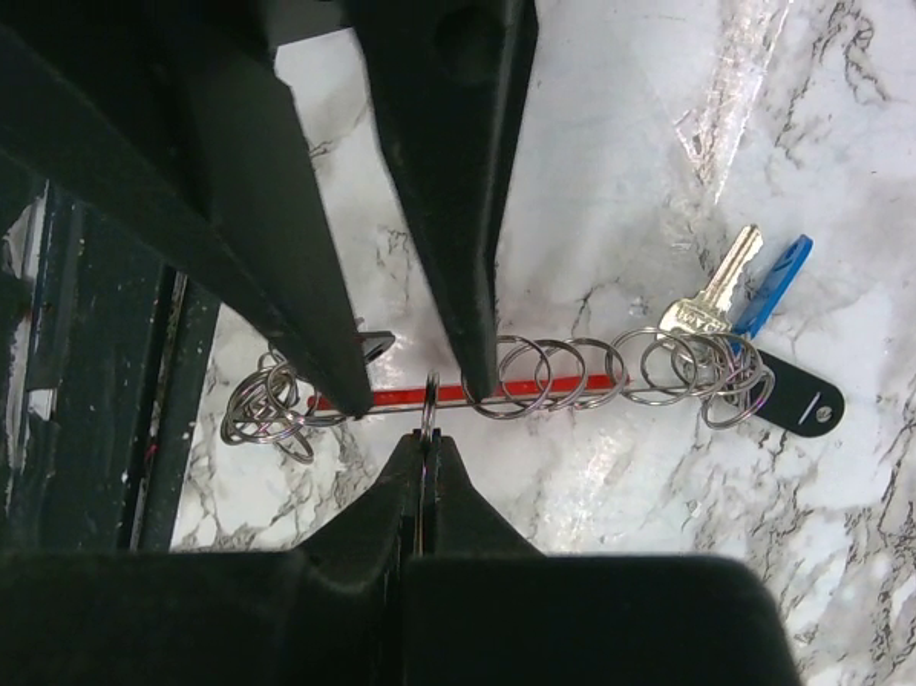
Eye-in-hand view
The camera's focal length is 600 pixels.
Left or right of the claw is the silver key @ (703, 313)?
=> right
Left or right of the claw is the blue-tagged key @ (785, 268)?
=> right
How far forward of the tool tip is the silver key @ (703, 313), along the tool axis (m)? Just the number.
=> 0.074
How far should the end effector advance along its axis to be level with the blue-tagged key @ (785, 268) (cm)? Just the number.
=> 7.9
